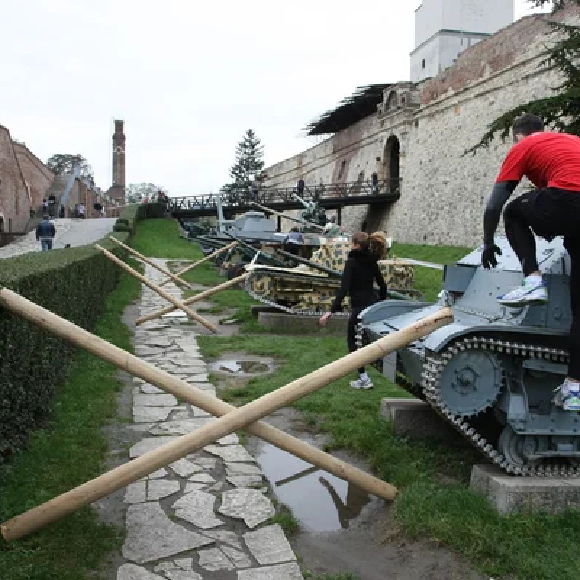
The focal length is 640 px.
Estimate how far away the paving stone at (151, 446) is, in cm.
514.5
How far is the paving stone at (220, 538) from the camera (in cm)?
372.1
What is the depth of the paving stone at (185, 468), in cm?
469.5
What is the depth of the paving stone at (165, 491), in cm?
432.6
